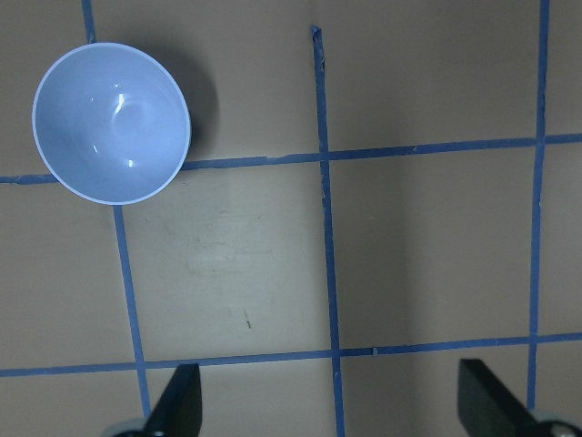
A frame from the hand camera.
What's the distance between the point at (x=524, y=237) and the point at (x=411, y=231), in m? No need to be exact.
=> ~0.13 m
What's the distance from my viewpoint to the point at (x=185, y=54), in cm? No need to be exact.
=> ~45 cm
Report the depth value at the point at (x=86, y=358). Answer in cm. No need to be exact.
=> ~52 cm
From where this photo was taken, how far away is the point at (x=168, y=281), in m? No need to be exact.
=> ~0.50 m
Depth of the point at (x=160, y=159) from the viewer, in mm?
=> ~455 mm
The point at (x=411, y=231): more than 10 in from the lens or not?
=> yes
